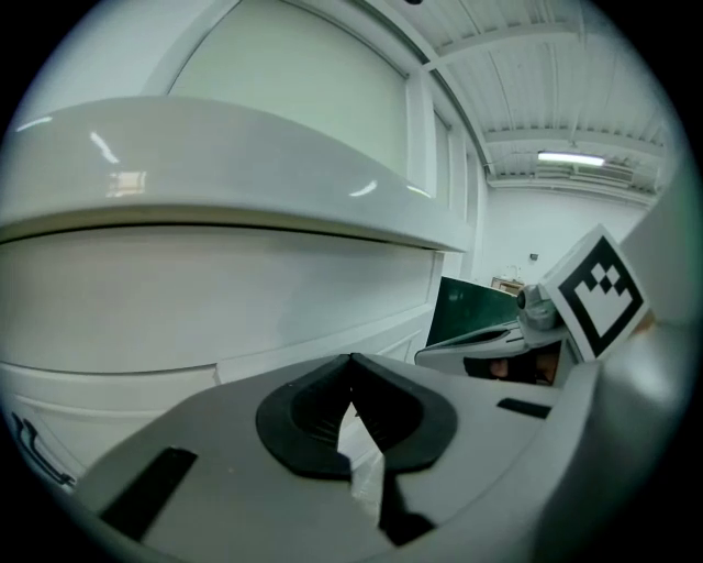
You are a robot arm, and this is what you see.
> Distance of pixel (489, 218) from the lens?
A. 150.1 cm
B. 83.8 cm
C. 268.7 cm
C
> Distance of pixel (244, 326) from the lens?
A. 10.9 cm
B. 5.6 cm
A
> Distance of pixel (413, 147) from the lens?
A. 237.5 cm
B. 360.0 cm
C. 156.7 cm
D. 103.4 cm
D
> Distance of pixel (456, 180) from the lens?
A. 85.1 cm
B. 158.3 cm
B
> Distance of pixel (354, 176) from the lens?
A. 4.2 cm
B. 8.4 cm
B
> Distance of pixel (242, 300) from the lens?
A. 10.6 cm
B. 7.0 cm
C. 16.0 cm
A
